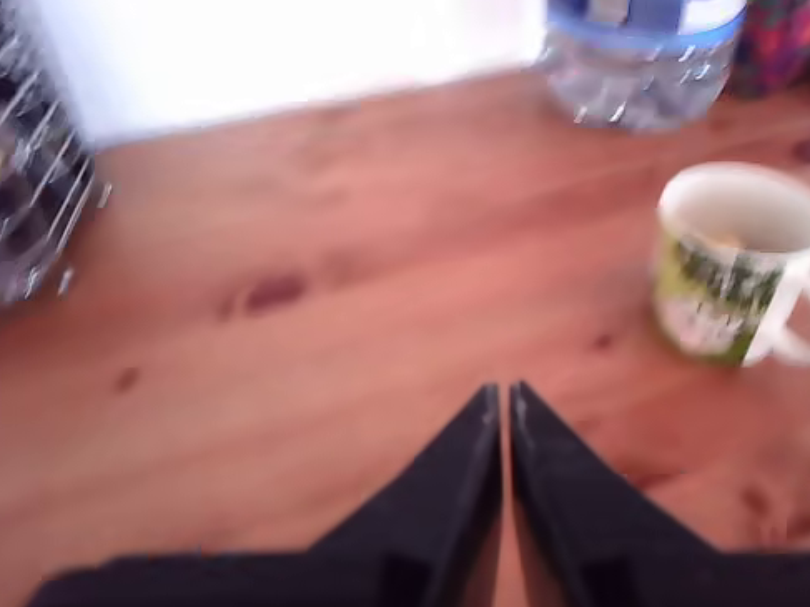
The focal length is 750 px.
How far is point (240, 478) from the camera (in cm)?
34.7
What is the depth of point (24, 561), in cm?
31.5
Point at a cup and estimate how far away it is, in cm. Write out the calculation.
Pixel: (745, 230)
Endpoints: (750, 165), (750, 363)
Size in pixels = 363 - 165 = 198 px
Real size ~ 10.7 cm
Distance = focal length * real size / size in pixels = 750 * 10.7 / 198 = 40.5 cm
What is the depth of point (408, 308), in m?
0.436
